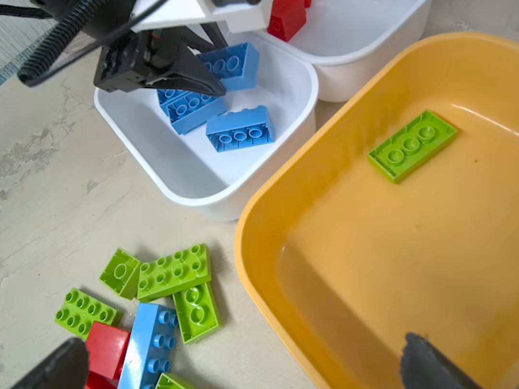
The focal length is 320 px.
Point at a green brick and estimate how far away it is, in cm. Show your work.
Location: (427, 135)
Edges: (380, 170), (445, 121)
Size in pixels = sqrt((445 - 380)^2 + (170 - 121)^2) = 81 px
Physical size: about 6.6 cm
Distance = focal length * physical size / size in pixels = 320 * 6.6 / 81 = 26.1 cm
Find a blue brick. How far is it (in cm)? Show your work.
Location: (152, 340)
Edges: (126, 350), (169, 360)
Size in pixels = sqrt((169 - 126)^2 + (360 - 350)^2) = 44 px
Physical size: about 3.4 cm
Distance = focal length * physical size / size in pixels = 320 * 3.4 / 44 = 24.7 cm
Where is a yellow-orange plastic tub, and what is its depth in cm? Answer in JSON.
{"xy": [471, 255], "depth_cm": 22.9}
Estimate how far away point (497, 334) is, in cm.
20.4
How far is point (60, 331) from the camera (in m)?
0.310
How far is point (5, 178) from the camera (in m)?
0.456
